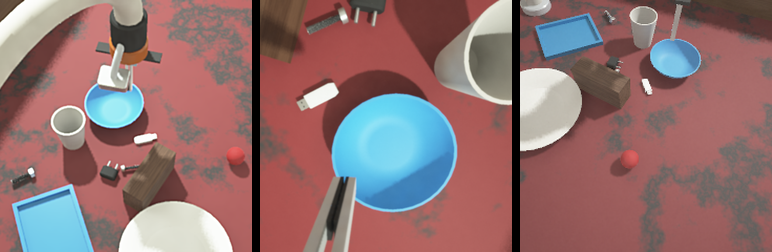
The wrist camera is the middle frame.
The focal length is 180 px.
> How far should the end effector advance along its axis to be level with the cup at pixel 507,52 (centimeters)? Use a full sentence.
The forward offset of the cup at pixel 507,52 from the gripper's fingertips along the tool axis is 8.9 cm.
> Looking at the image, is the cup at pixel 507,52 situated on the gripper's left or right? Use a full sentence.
To grasp the cup at pixel 507,52, the jaws have to slide right.
